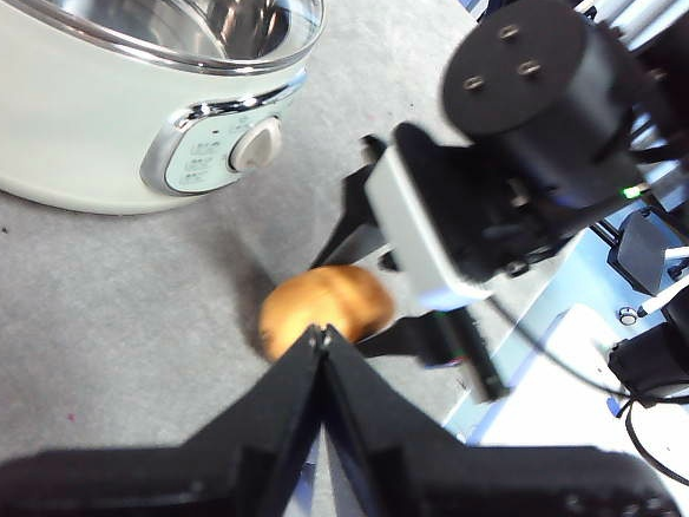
> how much to move the arm left or right and up or down so it lines up with the pot at 53,151
(Unit: cm)
Translate 13.2 centimetres to the left and 1.7 centimetres up.
> Robot, is the potato at 329,302 under 44 centimetres from your finger tips?
Yes.
> The pot at 53,151 — how far ahead of the fingertips along the approach axis (cm)?
The pot at 53,151 is 15.0 centimetres ahead.
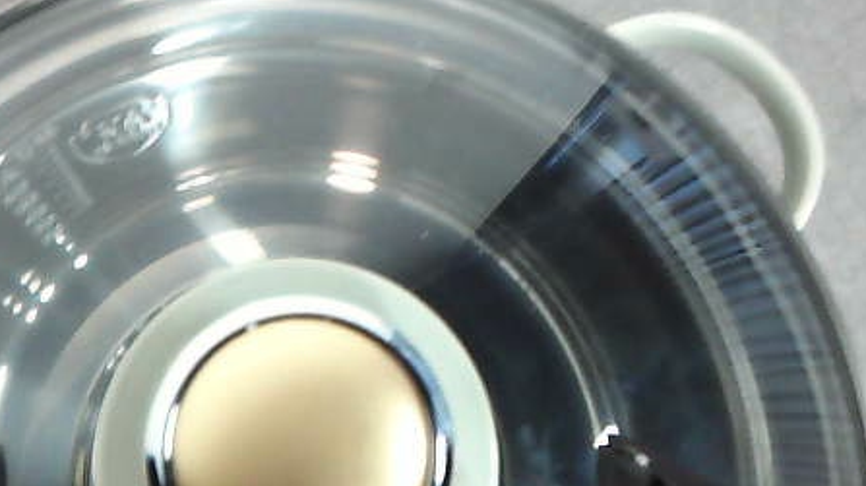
> The knob at 299,448 — how far ahead of the fingertips along the approach axis (cm)?
The knob at 299,448 is 0.8 centimetres ahead.
